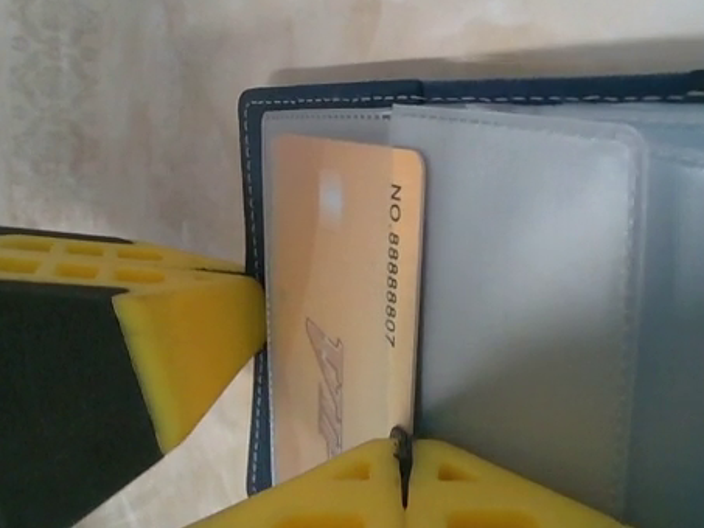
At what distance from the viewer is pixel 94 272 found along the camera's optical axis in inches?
5.21

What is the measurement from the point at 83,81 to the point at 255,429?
190mm

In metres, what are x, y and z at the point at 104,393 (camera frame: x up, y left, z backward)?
(-0.024, 0.046, -0.120)

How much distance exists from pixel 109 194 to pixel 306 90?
15.1 cm

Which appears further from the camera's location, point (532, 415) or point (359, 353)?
point (359, 353)

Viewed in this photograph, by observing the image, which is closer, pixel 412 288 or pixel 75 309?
pixel 412 288

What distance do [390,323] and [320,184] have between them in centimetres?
3.2

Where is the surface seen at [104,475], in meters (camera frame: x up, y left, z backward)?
(-0.041, 0.048, -0.124)

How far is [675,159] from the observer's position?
6.5 cm

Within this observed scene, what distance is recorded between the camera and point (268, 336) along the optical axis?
0.143 m

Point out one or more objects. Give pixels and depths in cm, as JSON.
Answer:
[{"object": "orange card", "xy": [334, 284], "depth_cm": 11.2}]

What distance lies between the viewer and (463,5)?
0.098 m

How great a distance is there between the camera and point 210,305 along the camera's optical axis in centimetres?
13.3

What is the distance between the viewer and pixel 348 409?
110 mm

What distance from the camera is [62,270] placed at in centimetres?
13.1

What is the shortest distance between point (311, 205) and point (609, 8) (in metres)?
0.063

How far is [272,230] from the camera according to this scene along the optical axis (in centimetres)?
13.7

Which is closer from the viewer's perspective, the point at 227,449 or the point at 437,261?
the point at 437,261
